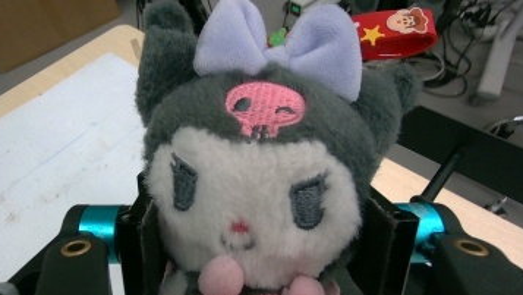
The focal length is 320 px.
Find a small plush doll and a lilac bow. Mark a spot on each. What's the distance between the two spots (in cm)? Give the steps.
Small plush doll: at (271, 121), depth ~ 6.1 cm
Lilac bow: at (318, 53), depth ~ 6.8 cm
Offset across the image ~ 1.9 cm
Depth offset = 6.8 - 6.1 = 0.7 cm
Straight-line distance = sqrt(offset across the image**2 + depth offset**2) = sqrt(1.9**2 + 0.7**2) = 2.0 cm
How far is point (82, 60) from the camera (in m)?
0.563
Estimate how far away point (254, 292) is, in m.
0.069
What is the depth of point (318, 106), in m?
0.063
